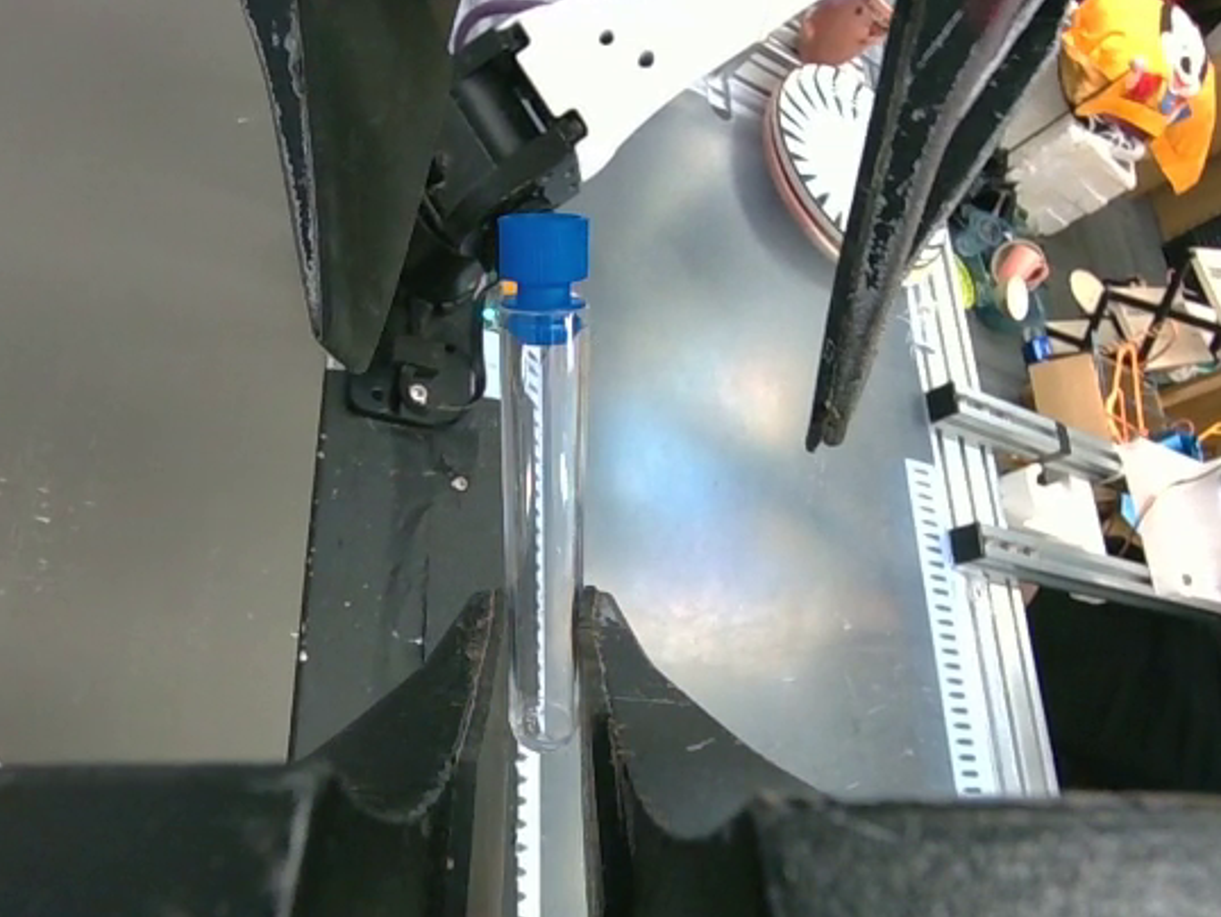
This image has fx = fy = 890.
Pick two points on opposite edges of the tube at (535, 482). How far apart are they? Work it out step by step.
Physical size ≈ 1.1 cm
Edges: (504, 482), (579, 482)
Size in pixels = 579 − 504 = 75 px
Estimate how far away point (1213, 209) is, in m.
3.460
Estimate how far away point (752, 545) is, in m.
0.590
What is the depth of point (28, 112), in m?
0.423
